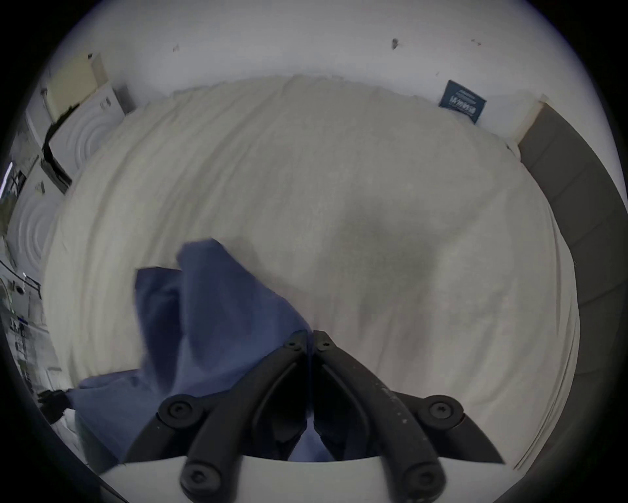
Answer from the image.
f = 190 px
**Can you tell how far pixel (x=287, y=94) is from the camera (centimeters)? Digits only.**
34.5

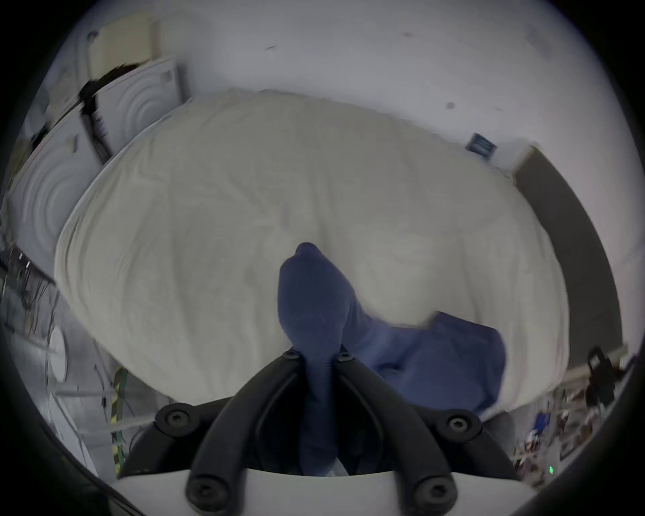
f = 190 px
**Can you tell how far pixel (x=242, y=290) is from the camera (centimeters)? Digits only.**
25.3

